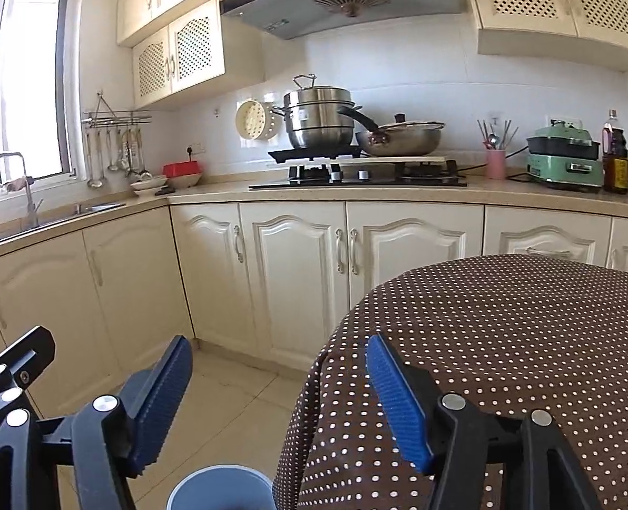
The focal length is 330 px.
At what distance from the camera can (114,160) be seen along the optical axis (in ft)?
5.075

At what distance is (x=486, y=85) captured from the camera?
105.4 cm

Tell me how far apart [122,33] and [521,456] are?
7.224 ft

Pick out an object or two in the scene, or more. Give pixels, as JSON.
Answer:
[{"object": "dotted cloth", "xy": [514, 352]}]

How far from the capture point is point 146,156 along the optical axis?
1.740 metres

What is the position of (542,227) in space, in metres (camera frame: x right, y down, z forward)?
(0.600, -0.070, 0.698)

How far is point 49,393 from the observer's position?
81.0cm

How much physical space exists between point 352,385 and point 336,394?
0.055 feet

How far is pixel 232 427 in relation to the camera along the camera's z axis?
3.365 ft

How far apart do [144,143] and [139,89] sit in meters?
0.347

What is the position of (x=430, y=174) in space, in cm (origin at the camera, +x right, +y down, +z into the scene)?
(40.6, -27.4, 105.5)

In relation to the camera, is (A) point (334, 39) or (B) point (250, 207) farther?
(A) point (334, 39)

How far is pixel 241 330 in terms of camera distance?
133.6 cm

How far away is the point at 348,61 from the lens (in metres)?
1.296

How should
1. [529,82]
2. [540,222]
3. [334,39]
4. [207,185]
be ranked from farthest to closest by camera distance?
1. [207,185]
2. [334,39]
3. [529,82]
4. [540,222]

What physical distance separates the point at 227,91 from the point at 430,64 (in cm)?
108.4

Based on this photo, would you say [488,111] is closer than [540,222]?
No

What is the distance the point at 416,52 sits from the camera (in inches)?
44.96
